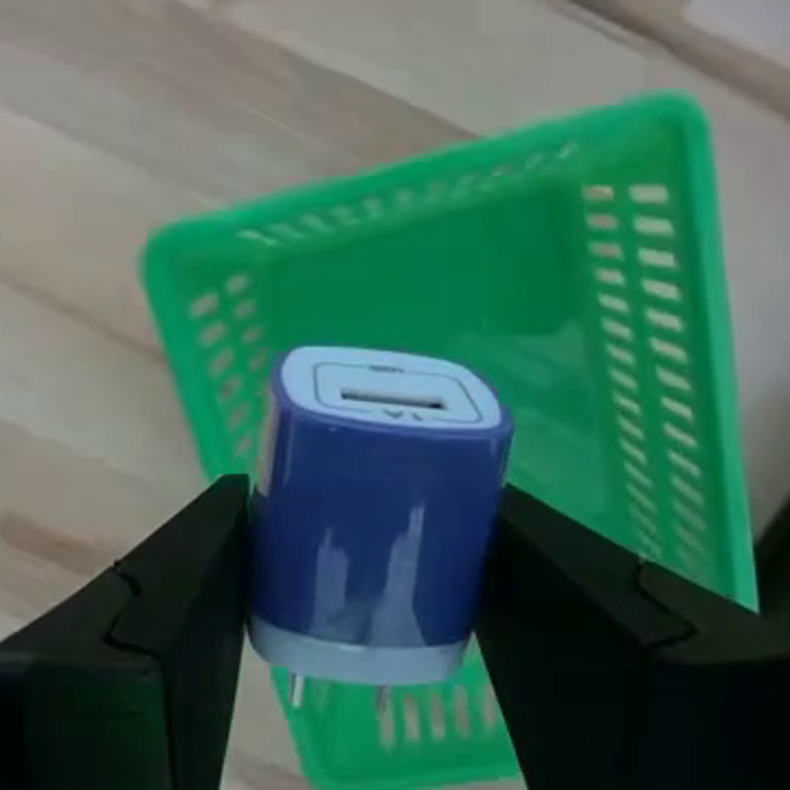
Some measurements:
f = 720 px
(1) How wide does the blue plug-like block at (376, 516) measure?
a: 93mm
b: 43mm
c: 63mm
d: 29mm
Solution: d
(2) Roughly how long would you say the blue plug-like block at (376, 516) is?
a: 11mm
b: 27mm
c: 17mm
d: 43mm
Solution: d
(3) Guess how far the green tray at (635, 330) is from the lens.
a: 189mm
b: 108mm
Solution: a
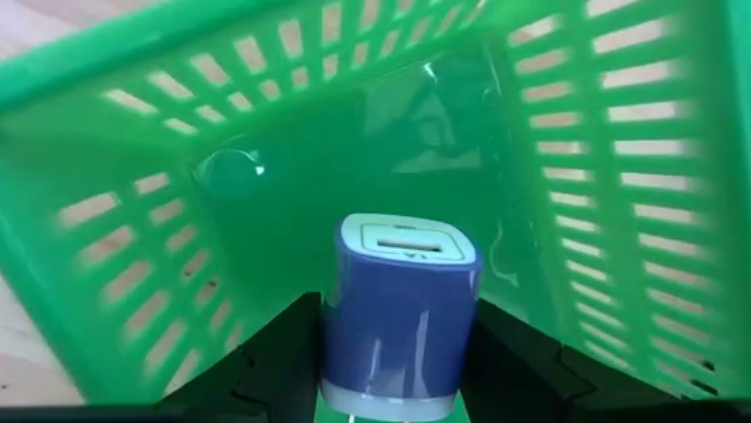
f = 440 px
(4) How wide does the navy charger block at (399, 318) measure?
a: 55mm
b: 29mm
c: 106mm
Solution: b
(5) Roughly how long would you say the navy charger block at (399, 318) is?
a: 43mm
b: 71mm
c: 118mm
d: 195mm
Solution: a
(6) Guess how far the navy charger block at (399, 318) is from the lens.
a: 251mm
b: 81mm
c: 442mm
d: 143mm
Solution: b
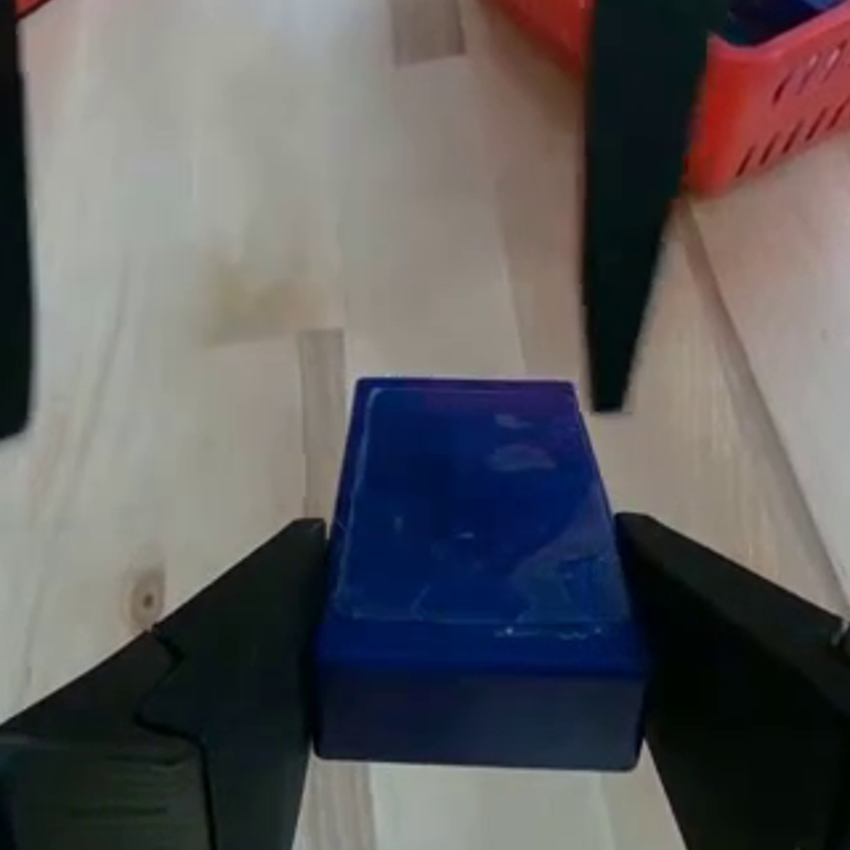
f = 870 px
(7) How wide does the dark blue block at (474, 543) measure?
a: 48mm
b: 107mm
c: 32mm
d: 71mm
Solution: c
(8) Guess how far the dark blue block at (474, 543) is from the lens.
a: 47mm
b: 205mm
c: 98mm
Solution: c
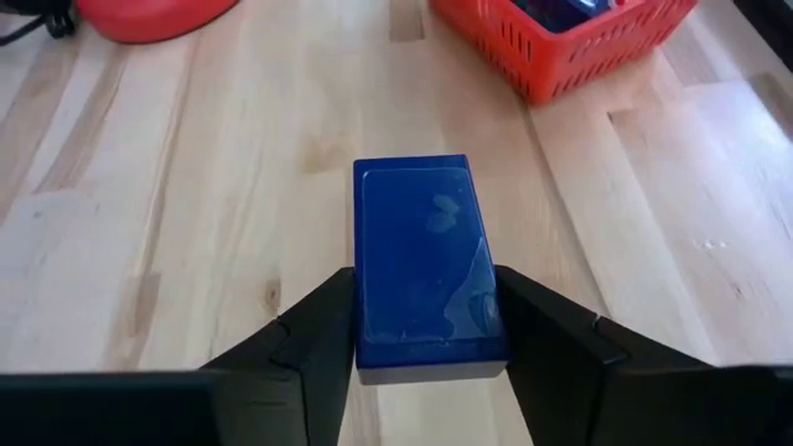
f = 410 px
(9) How wide does the navy blue block at (425, 275) measure?
a: 33mm
b: 18mm
c: 10mm
Solution: a
(10) Guess how far the navy blue block at (425, 275) is from the lens.
a: 191mm
b: 97mm
Solution: b
